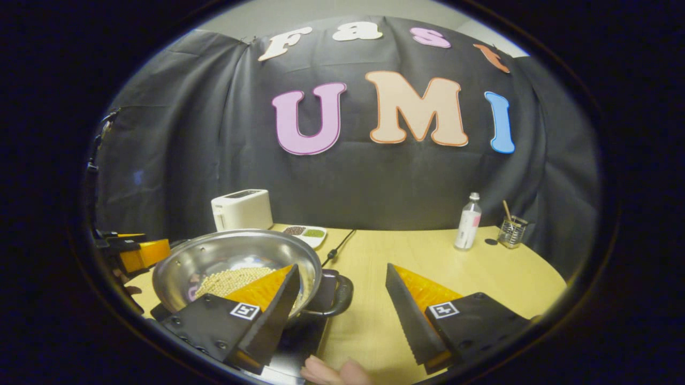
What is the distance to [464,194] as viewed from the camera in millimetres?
534

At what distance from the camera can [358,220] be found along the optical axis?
0.632 m

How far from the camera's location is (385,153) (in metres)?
0.545

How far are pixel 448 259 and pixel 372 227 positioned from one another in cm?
31.3

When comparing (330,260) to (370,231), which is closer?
(330,260)

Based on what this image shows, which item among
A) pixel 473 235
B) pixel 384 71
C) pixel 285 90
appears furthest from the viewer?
pixel 285 90

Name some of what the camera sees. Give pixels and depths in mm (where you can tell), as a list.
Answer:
- wire basket (511, 232)
- yellow wooden table (439, 257): 412 mm
- black cloth wall (213, 134): 533 mm
- white toaster (241, 209): 458 mm
- bottle (468, 221): 402 mm

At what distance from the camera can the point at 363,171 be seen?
1.891 feet

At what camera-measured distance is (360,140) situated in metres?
0.545

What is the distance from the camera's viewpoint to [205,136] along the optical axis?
497 mm

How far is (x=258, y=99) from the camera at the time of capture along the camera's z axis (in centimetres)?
53.7

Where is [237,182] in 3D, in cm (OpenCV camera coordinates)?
(-46.3, -7.2, 64.6)

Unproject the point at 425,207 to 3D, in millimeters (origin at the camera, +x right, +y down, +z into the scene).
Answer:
(297, 46, 575)

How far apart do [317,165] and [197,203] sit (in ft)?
1.790

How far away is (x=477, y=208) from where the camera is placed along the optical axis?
1.283 feet

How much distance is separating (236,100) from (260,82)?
14.0cm

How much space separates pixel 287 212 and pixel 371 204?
332 mm

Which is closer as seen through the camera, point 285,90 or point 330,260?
point 330,260
